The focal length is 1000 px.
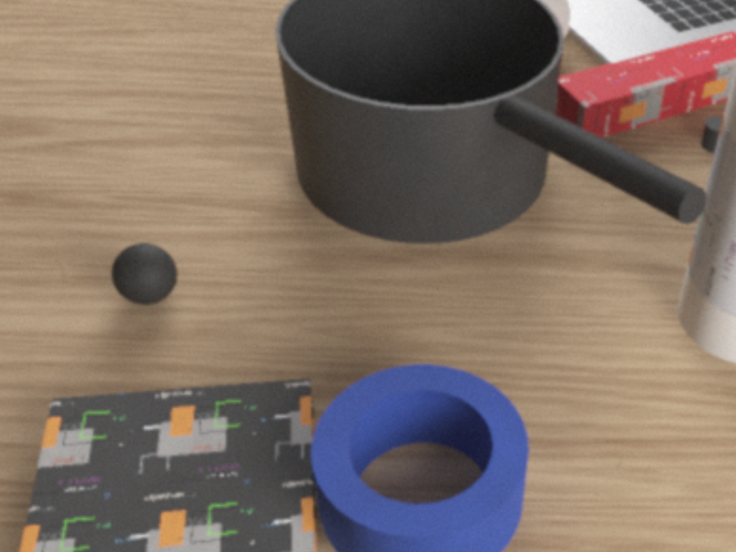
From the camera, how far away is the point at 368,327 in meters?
0.66

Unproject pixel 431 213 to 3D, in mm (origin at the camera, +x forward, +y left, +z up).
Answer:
(698, -44, 44)

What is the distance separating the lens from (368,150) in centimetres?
67.2

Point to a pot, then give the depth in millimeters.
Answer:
[439, 61], 835 millimeters

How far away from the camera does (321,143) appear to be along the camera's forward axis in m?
0.69

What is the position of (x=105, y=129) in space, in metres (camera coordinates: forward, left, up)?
(0.831, 0.201, 0.113)

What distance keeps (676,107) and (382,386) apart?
0.42 m

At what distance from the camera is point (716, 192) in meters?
0.57

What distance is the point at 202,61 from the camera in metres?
0.90

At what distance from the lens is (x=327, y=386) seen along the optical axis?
625 mm

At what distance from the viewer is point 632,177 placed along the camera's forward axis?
551 millimetres

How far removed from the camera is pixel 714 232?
58.0 cm
